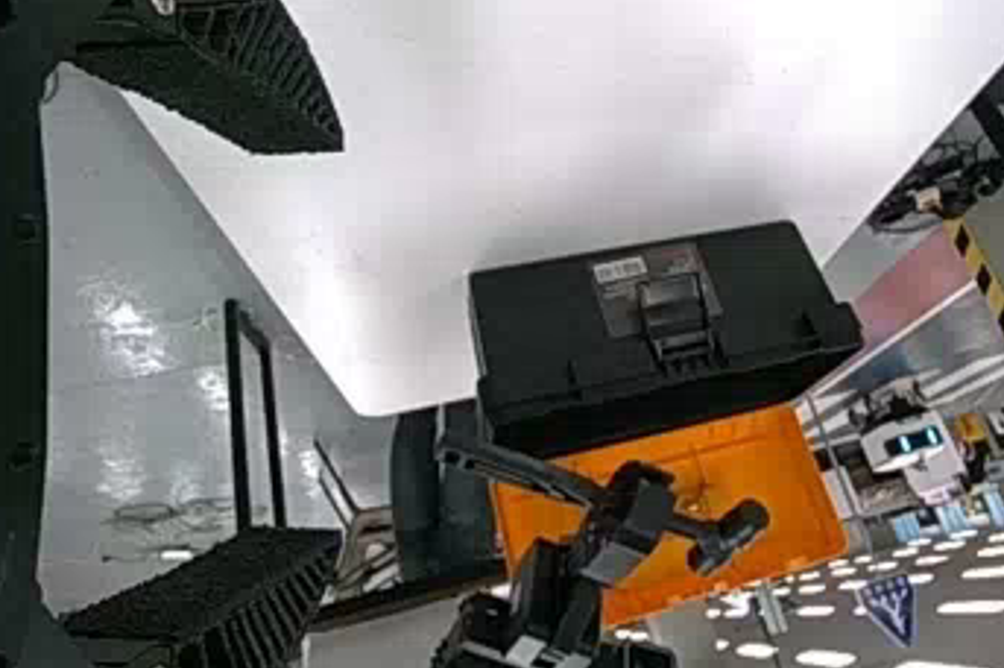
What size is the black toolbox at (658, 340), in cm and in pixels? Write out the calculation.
Actual size: about 34.0 cm
Opposite edges: (480, 370), (849, 308)
Apparent size = sqrt((849 - 480)^2 + (370 - 308)^2) = 374 px
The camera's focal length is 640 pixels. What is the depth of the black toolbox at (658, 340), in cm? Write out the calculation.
Distance from the camera = focal length * actual size / apparent size = 640 * 34.0 / 374 = 58.2 cm
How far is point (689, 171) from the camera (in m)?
0.52
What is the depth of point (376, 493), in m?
4.41
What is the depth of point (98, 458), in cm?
270.1
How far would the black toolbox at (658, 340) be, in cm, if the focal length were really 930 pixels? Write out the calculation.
Distance from the camera = focal length * actual size / apparent size = 930 * 34.0 / 374 = 84.5 cm
